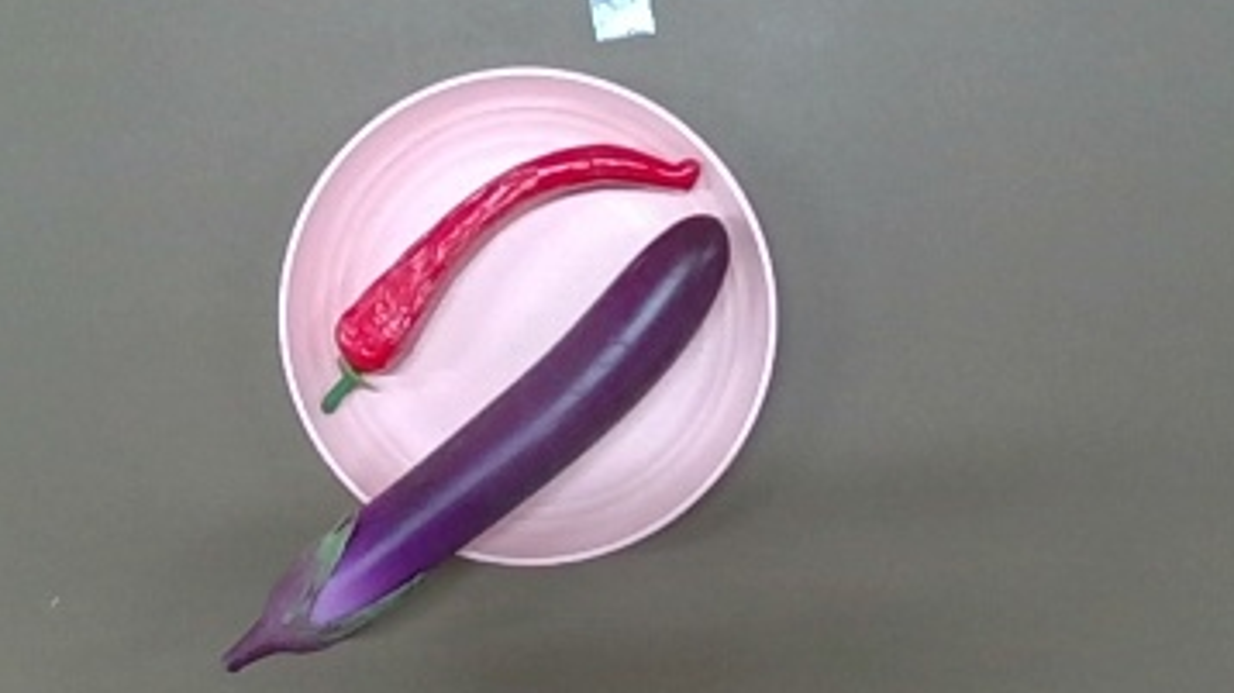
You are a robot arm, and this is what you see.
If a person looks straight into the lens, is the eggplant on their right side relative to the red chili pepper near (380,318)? No
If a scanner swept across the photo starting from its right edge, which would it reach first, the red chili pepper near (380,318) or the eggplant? The eggplant
